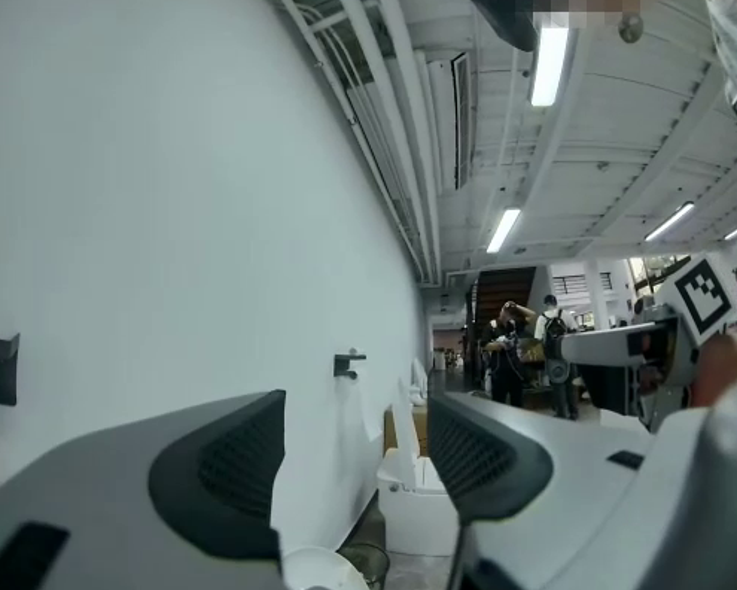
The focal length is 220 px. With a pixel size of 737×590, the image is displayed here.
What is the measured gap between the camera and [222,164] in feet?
1.479

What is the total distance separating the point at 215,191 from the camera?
438mm

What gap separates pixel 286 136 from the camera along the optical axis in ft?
2.306

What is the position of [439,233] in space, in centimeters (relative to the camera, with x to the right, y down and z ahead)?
(111.4, -95.3, 334.9)

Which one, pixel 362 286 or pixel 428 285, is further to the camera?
pixel 428 285

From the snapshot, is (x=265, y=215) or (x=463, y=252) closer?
(x=265, y=215)

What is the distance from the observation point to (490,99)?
127.3cm

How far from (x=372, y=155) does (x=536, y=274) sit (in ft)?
14.700

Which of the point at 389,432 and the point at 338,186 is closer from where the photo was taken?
the point at 338,186

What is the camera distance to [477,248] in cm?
370.2

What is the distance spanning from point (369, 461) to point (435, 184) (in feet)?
7.378

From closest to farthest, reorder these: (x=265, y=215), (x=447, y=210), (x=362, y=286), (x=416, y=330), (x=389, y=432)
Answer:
(x=265, y=215)
(x=362, y=286)
(x=389, y=432)
(x=447, y=210)
(x=416, y=330)

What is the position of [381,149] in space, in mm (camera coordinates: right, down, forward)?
(113, -1118, 1547)

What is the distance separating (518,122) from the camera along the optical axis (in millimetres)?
1441

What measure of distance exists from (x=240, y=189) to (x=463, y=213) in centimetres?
294.7

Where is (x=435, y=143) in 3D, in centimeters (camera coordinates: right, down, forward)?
(51.5, -113.2, 146.7)

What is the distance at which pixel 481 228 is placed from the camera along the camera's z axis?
2.917 meters

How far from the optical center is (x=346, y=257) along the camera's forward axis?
1175mm

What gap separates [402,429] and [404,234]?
2113 mm

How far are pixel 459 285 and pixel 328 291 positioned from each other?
4744mm

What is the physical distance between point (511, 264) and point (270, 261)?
4.578 meters

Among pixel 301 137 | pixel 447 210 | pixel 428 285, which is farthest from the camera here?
pixel 428 285

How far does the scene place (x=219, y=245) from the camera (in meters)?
0.456
